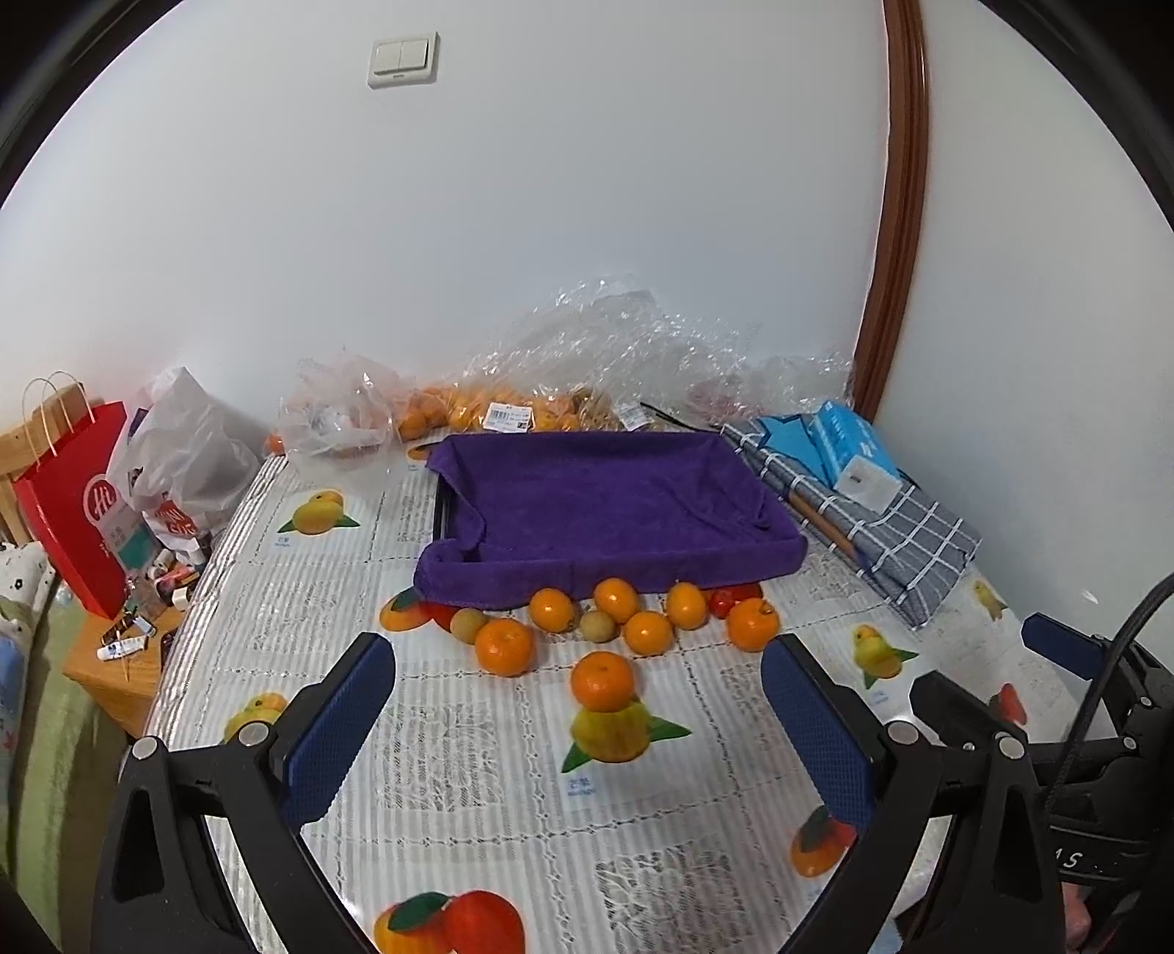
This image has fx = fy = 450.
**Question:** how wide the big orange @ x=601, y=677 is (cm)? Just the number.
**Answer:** 4.1

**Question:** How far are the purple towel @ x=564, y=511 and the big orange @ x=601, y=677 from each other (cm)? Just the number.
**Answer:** 20.1

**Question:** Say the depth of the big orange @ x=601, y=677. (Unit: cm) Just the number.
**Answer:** 26.7

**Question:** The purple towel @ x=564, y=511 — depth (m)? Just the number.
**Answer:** 0.438

